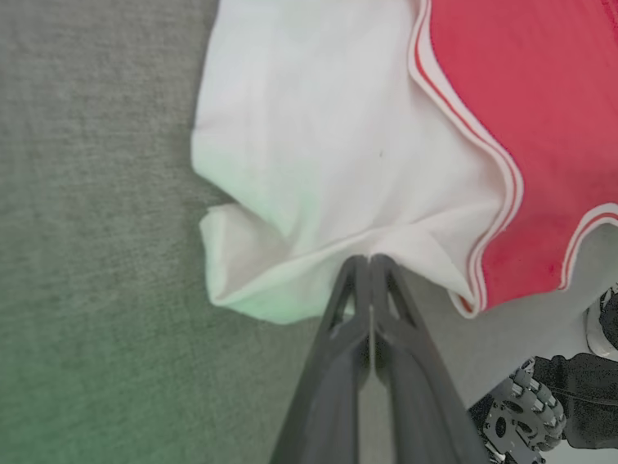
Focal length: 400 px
(1) I'm trying to tell which is farther from the camera, the surface at (x=29, y=379) or the surface at (x=409, y=178).
a) the surface at (x=409, y=178)
b) the surface at (x=29, y=379)
Solution: a)
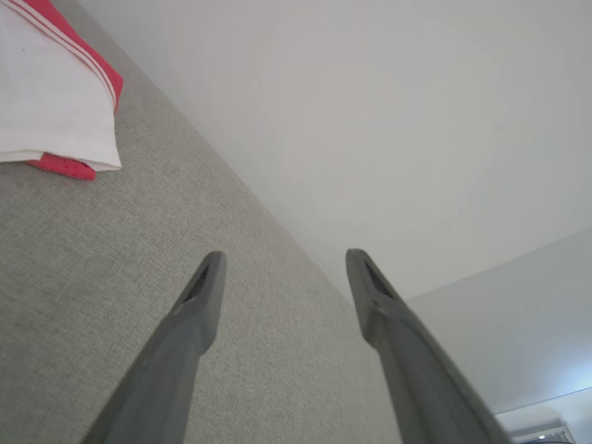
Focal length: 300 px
(2) I'm trying to tell which is farther from the camera, the surface at (x=500, y=58) or the surface at (x=273, y=261).
a) the surface at (x=273, y=261)
b) the surface at (x=500, y=58)
Solution: b)
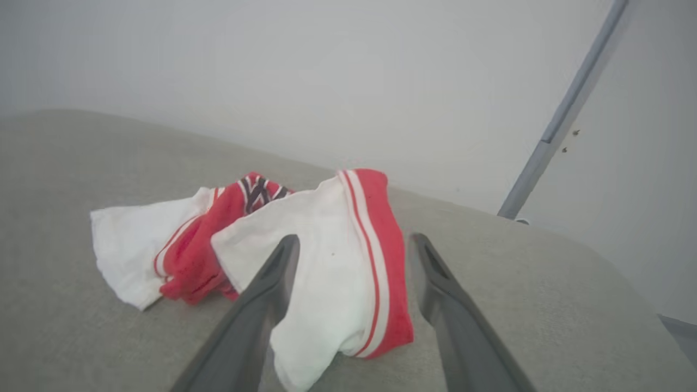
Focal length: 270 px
(3) I'm trying to tell which is farther from the camera, the surface at (x=540, y=320) or the surface at (x=172, y=176).
a) the surface at (x=540, y=320)
b) the surface at (x=172, y=176)
Solution: b)
